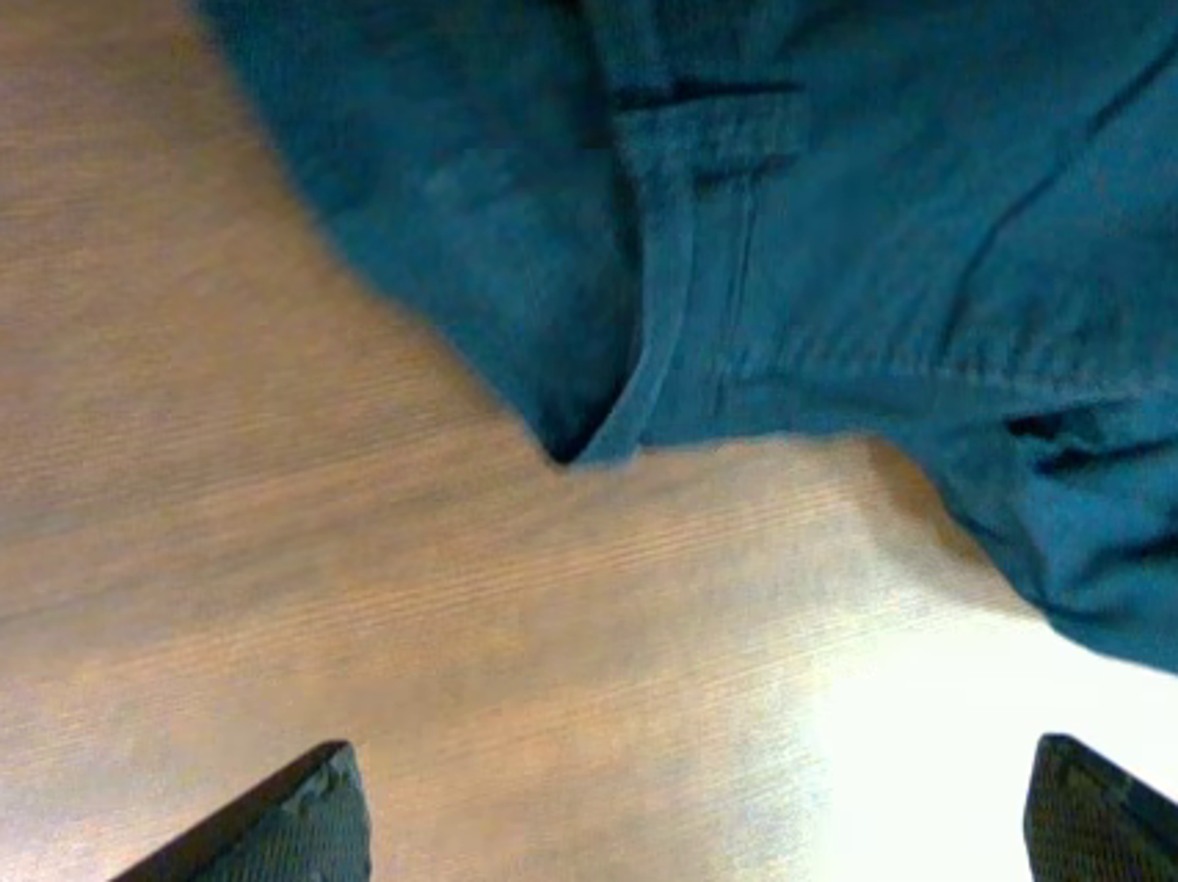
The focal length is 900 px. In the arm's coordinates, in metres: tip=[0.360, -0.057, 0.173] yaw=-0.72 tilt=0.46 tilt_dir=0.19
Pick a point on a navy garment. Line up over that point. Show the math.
Navy garment: at (1107, 232)
Going straight down, the gripper lands at: (519, 523)
Error right in the image ≈ 0.132 m
Error up in the image ≈ 0.080 m
Image right, in the arm's axes = (cos(yaw), sin(yaw)) = (cos(-0.72), sin(-0.72)) = (0.752, -0.659)
Image up, in the arm's axes = (-sin(yaw), cos(yaw)) = (0.659, 0.752)
Move = error right * image right + error up * image up = 0.132 * (0.752, -0.659) + 0.080 * (0.659, 0.752) = (0.152, -0.027) m
Target = tip + move = (0.360, -0.057) + (0.152, -0.027) = (0.512, -0.084) m
Length of the move = sqrt(0.152^2 + (-0.027)^2) = 0.154 m
Lined up before moving (within 0.02 m)? 0.154 >= 0.02, so no
